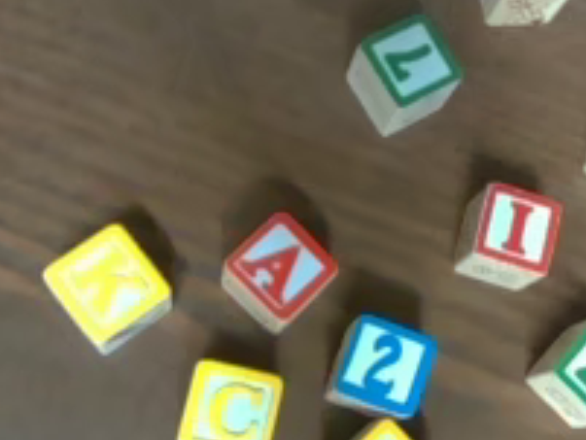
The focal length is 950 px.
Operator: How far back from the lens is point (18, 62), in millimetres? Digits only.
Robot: 375
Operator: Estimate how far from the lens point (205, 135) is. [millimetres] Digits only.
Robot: 376
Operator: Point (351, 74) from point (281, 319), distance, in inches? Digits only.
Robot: 4.3
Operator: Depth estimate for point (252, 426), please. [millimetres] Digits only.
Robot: 319
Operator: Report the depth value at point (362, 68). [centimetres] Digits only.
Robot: 36.9
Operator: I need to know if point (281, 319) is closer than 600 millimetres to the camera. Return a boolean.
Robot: true
